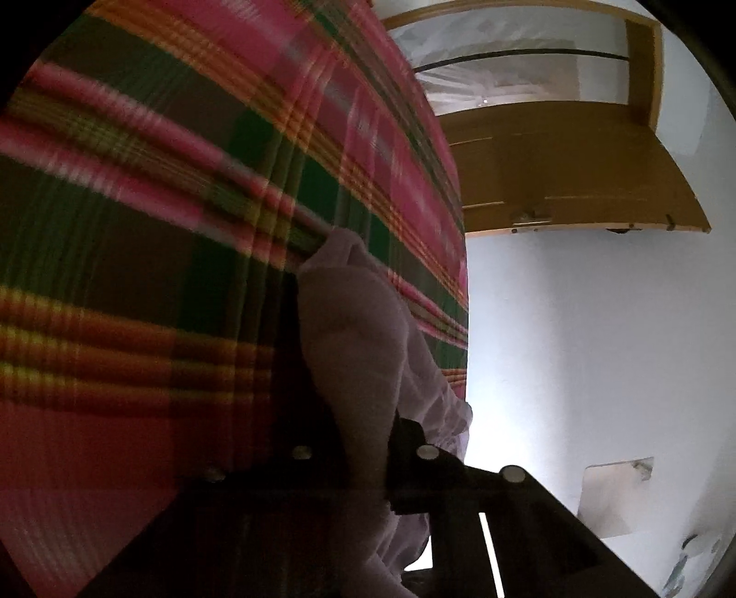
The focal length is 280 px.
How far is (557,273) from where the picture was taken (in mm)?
1107

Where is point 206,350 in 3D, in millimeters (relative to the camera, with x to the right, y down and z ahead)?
(-60, 11, 94)

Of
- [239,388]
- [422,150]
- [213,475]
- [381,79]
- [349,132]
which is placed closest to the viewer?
[213,475]

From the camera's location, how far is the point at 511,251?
124.9cm

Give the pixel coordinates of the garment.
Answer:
[349,331]

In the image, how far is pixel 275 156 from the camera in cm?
12.3

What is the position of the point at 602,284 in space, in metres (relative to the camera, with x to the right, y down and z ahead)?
(1.105, -0.172, 0.969)

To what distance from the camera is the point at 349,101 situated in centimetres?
18.6

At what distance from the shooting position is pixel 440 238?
0.39 m

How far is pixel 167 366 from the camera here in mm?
79

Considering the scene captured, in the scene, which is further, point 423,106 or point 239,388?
point 423,106

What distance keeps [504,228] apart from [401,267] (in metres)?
1.00

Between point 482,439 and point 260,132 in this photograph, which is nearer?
point 260,132

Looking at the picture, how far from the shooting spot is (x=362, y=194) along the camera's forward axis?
0.655 feet

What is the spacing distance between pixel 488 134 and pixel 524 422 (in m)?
1.52

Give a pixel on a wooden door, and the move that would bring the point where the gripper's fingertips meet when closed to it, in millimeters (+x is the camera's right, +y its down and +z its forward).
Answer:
(574,169), offset (991, -754, 788)

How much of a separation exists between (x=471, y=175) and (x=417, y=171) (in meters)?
1.12

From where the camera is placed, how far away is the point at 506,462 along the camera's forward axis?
1.08m

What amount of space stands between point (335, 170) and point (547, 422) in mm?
1315

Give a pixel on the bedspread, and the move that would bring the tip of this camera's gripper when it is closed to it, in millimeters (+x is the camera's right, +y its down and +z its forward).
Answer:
[161,207], offset (-72, -76, -55)
